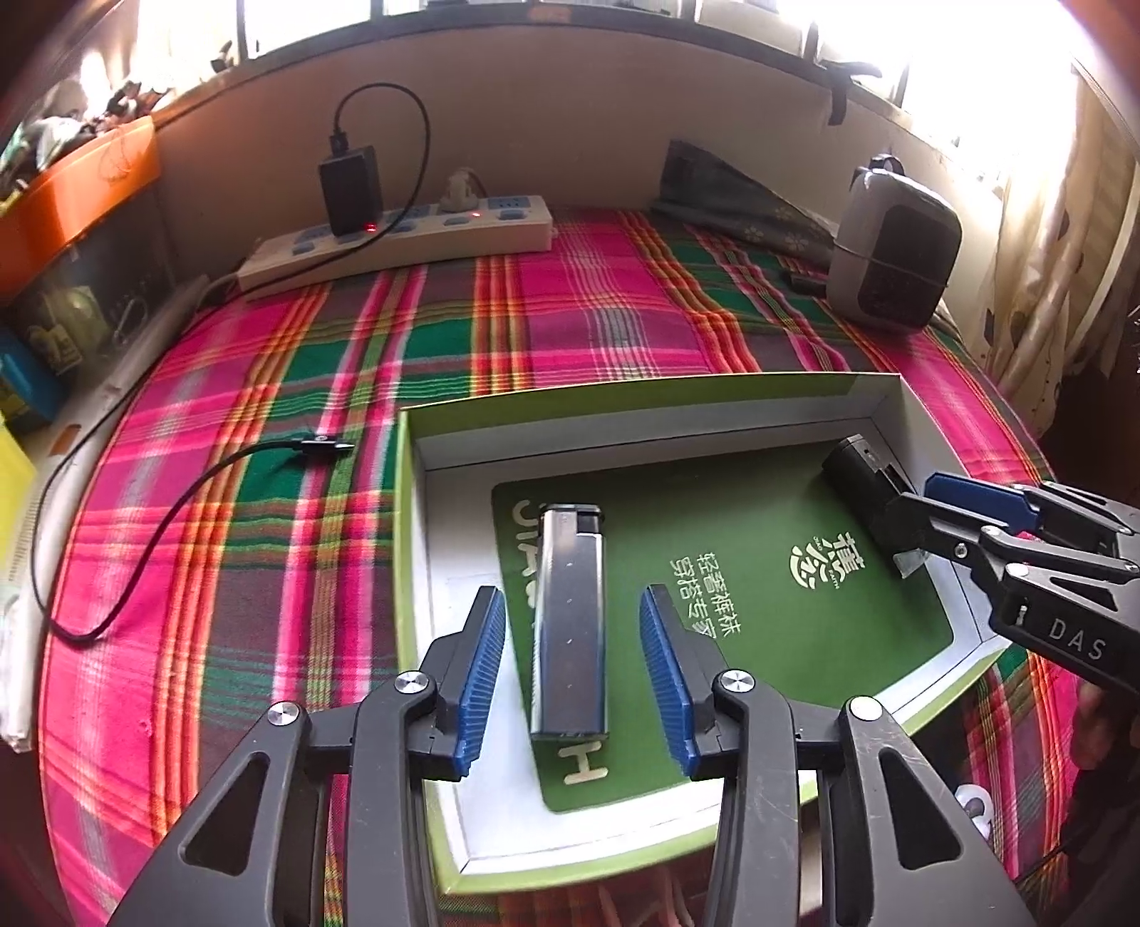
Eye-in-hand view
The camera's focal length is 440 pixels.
Give me the direct distance from the black charger seen at column 350, row 190 to the silver lighter seen at column 571, row 621.
Answer: Approx. 324 mm
How wide is the silver lighter where the fingers would close on it?
Answer: Approx. 22 mm
Identify the one closer to the camera: the black charger or the silver lighter.
Answer: The silver lighter
How far into the scene is the white power strip, counting from the camera?
Answer: Approx. 266 mm
